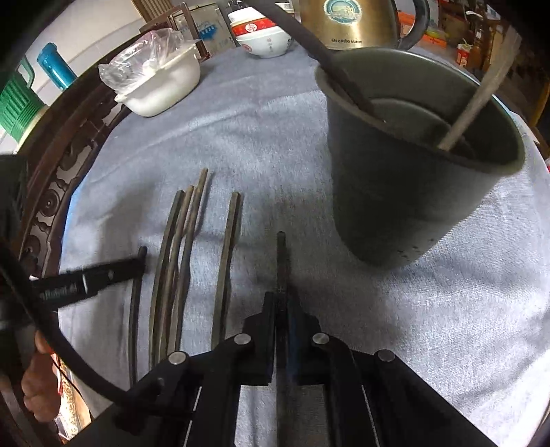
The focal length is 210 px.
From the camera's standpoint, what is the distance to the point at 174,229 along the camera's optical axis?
171mm

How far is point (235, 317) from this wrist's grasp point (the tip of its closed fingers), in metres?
0.033

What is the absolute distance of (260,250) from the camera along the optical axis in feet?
0.479

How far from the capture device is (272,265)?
140mm

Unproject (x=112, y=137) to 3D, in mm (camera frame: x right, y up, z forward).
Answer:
(-383, 243, 331)

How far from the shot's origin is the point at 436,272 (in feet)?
0.362

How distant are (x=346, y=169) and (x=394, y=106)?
0.195 feet

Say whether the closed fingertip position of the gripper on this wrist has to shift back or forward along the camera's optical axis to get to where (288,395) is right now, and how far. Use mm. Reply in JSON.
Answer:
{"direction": "back", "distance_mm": 22}

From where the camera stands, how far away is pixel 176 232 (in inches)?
6.62

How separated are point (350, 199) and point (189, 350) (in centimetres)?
14.4

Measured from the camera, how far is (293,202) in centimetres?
15.4

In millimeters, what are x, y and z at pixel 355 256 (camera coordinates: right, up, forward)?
(49, -9, 128)

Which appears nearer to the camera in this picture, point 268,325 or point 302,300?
point 268,325

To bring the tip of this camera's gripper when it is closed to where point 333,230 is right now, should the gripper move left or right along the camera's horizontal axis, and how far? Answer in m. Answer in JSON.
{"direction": "right", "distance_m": 0.036}

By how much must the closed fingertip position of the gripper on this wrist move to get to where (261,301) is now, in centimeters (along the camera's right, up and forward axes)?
(-1.2, -0.2, 0.4)

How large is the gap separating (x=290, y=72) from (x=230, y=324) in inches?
13.02

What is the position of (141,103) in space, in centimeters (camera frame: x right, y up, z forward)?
(-24.2, 24.5, 25.2)

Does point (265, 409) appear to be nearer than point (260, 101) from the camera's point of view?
Yes

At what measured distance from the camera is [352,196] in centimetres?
7.9

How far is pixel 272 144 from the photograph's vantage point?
18.1 cm

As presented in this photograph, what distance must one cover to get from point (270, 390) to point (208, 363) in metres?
0.069

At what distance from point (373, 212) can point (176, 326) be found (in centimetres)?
15.1

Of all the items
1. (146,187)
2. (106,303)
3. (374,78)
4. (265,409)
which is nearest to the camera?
(374,78)

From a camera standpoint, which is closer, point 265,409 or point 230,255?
point 265,409

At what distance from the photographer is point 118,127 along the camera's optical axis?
1.140ft

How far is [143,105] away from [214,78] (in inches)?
5.55

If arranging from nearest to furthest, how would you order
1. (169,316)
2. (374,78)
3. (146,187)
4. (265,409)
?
(374,78) → (265,409) → (169,316) → (146,187)
